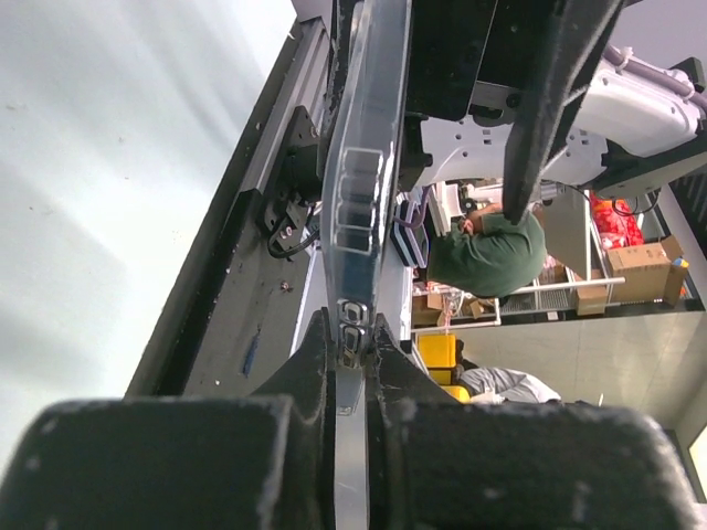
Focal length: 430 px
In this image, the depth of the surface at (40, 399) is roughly 8 inches.
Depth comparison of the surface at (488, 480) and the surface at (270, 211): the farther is the surface at (270, 211).
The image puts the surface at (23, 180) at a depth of 8 inches.
